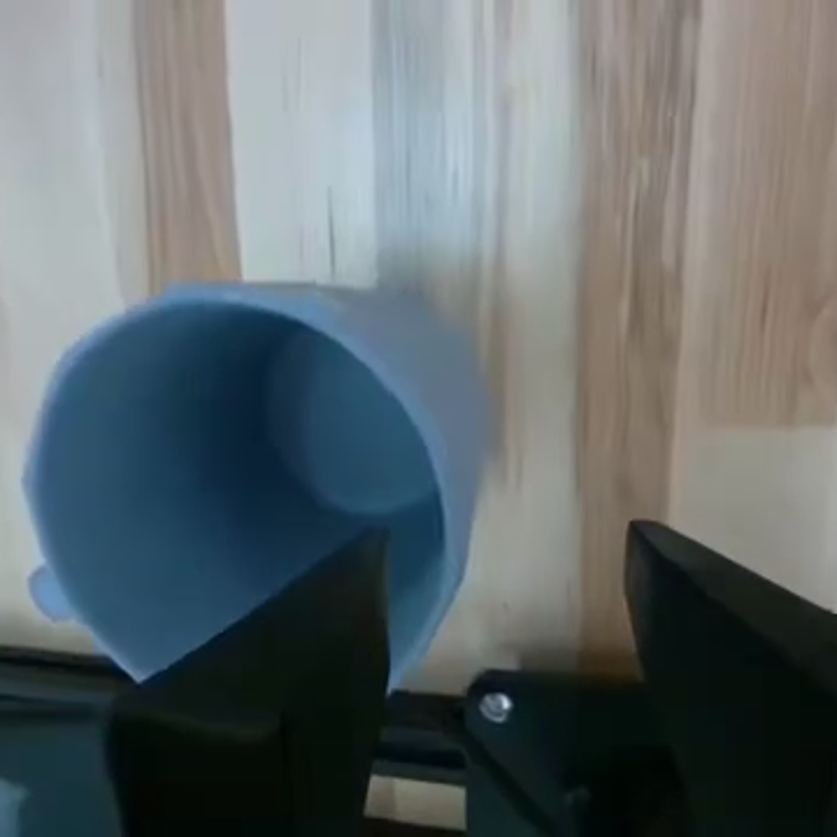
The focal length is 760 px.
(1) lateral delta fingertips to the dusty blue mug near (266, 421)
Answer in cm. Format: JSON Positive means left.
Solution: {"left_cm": 6.4}
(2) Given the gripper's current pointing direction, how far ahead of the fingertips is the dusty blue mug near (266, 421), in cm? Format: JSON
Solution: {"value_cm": 12.9}
